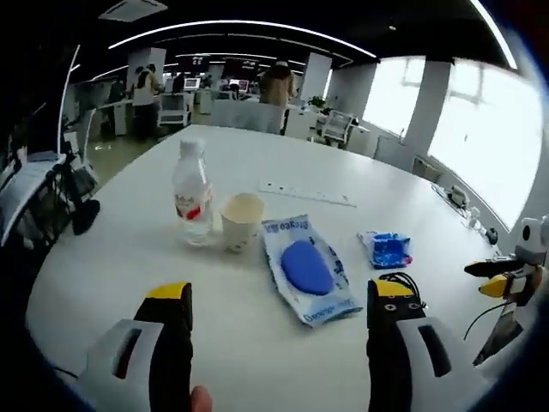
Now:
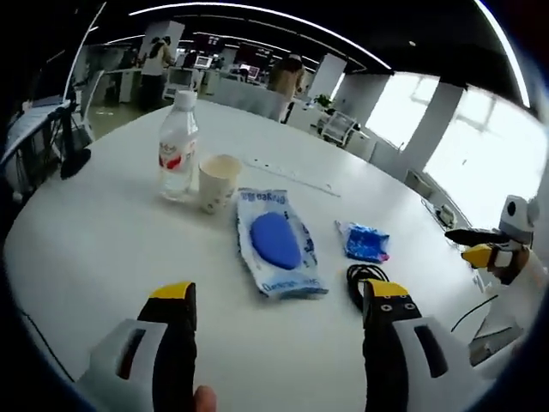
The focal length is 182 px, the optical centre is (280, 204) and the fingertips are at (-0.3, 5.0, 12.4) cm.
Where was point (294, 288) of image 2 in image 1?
[333, 314]
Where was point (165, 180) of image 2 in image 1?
[185, 227]
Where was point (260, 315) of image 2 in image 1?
[305, 343]
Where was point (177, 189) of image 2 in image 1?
[200, 234]
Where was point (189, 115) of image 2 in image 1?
[200, 161]
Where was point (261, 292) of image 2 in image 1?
[304, 323]
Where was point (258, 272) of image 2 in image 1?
[297, 305]
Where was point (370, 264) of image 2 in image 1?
[396, 271]
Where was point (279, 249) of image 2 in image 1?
[311, 277]
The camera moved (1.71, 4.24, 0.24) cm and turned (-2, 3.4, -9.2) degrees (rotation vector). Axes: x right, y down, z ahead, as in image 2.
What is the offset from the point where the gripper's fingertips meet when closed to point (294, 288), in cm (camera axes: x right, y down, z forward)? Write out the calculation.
In image 1: (333, 314)
Lens distortion: too large to triangulate
Depth: about 20.9 cm
Right of the camera: about 1.8 cm
Down from the camera: about 10.5 cm
Offset = (right, down, depth) - fingertips = (1.8, 10.5, 20.9) - (-0.3, 5.0, 12.4) = (2.1, 5.5, 8.5) cm
Would the fingertips close on that exact spot? no
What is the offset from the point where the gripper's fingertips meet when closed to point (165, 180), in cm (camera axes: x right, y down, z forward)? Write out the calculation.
In image 1: (185, 227)
Lens distortion: too large to triangulate
Depth: about 24.1 cm
Right of the camera: about -18.0 cm
Down from the camera: about -3.7 cm
Offset = (right, down, depth) - fingertips = (-18.0, -3.7, 24.1) - (-0.3, 5.0, 12.4) = (-17.7, -8.7, 11.7) cm
Would the fingertips close on that exact spot? no
